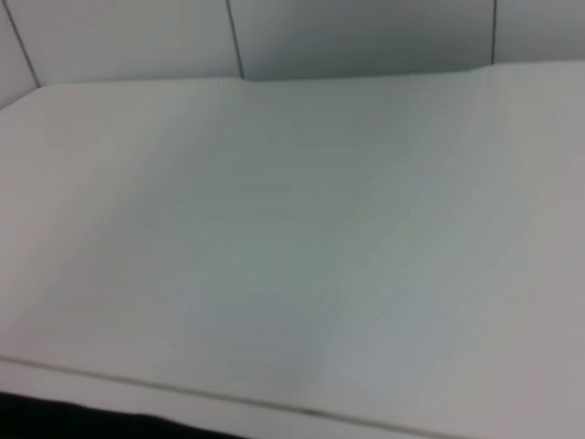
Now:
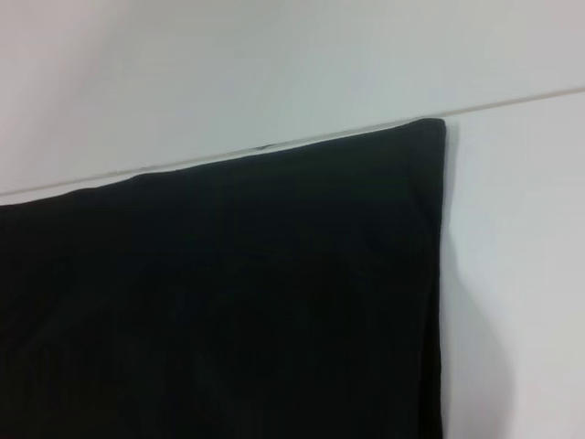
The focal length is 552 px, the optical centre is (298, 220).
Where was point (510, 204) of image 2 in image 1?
out of view
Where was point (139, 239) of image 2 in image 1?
out of view
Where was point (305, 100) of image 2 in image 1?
[377, 361]
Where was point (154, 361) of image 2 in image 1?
out of view
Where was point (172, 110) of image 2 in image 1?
[212, 312]
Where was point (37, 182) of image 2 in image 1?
[28, 353]
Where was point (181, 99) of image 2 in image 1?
[225, 301]
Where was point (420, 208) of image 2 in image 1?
out of view
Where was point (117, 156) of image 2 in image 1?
[135, 353]
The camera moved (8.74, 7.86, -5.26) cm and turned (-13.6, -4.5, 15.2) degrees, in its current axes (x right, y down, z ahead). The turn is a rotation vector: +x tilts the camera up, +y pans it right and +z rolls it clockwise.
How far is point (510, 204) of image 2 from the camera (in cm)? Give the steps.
In image 1: out of view, so can't triangulate
Depth by eye ≈ 29.5 cm
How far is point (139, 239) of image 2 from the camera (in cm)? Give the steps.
In image 1: out of view, so can't triangulate
Depth by eye ≈ 39.8 cm
